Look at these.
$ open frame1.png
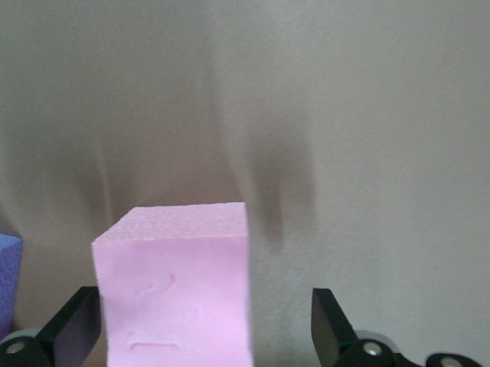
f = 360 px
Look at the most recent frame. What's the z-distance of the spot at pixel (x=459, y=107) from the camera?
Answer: about 18.9cm
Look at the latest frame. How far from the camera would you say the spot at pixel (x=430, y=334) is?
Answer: about 20.7cm
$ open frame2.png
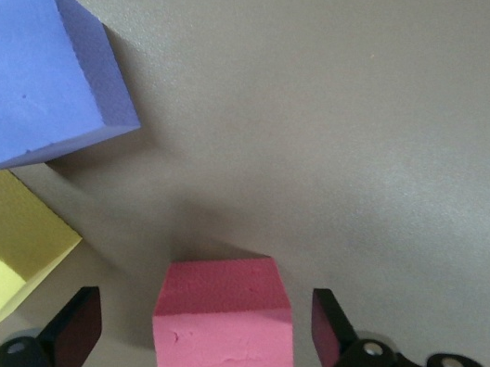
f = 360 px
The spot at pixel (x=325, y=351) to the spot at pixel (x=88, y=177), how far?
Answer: about 14.8cm
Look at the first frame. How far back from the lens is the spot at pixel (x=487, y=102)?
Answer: about 18.9cm
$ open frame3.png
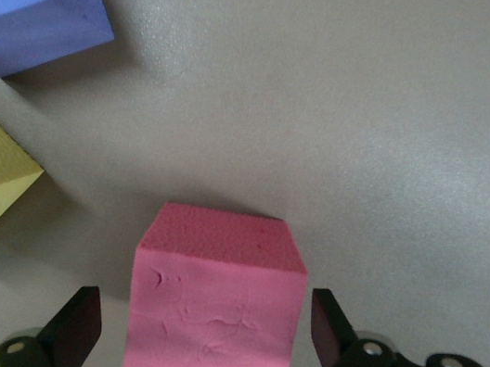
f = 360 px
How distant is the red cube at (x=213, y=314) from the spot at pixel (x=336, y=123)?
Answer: about 10.4cm
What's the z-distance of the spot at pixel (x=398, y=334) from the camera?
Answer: about 19.6cm
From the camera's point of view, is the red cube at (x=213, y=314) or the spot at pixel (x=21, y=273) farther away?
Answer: the spot at pixel (x=21, y=273)
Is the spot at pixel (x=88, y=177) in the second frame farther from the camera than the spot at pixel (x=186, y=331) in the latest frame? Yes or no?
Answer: yes
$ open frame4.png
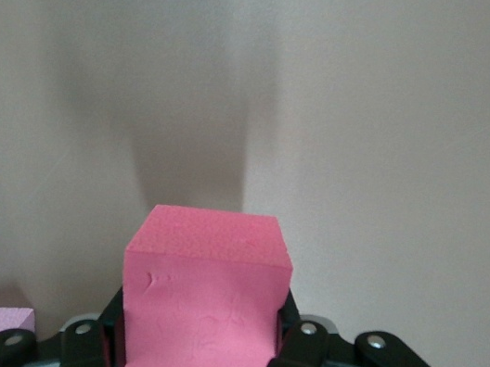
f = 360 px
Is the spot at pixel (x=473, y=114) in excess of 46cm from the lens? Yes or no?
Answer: no
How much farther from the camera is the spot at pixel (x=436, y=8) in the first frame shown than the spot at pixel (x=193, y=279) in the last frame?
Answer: 5.9cm
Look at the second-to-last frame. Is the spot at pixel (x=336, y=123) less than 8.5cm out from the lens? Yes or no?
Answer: no
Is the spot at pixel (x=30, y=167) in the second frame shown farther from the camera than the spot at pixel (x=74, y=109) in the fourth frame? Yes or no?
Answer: no
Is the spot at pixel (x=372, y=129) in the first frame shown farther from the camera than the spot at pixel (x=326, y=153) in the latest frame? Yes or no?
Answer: no
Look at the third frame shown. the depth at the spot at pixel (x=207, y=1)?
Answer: about 15.9cm
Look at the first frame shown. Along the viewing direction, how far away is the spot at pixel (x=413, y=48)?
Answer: about 18.4cm
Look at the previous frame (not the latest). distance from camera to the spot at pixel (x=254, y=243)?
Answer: about 14.3cm
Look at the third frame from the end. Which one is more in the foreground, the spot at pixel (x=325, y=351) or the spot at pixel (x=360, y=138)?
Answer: the spot at pixel (x=325, y=351)
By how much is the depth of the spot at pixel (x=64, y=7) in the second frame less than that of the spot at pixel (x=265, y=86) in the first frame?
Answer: 4.8cm
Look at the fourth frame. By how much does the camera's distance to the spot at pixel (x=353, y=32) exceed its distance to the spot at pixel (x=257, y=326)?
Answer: about 10.1cm
